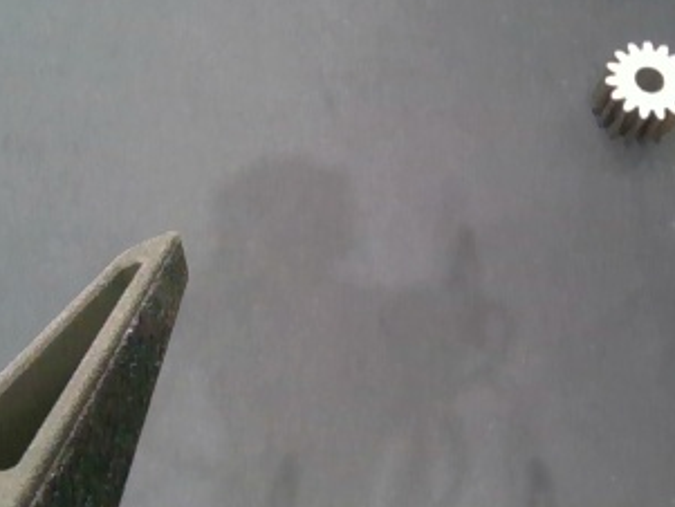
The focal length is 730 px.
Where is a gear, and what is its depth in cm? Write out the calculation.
Pixel: (644, 90)
Endpoints: (614, 132), (669, 53)
Size in the image = √((669 − 614)² + (132 − 53)²) = 96 px
True size ≈ 4.5 cm
Distance = focal length × true size ÷ size in the image = 730 × 4.5 ÷ 96 = 34.2 cm
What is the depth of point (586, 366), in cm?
33.0
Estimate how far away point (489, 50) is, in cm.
37.5
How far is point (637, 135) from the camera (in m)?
0.361
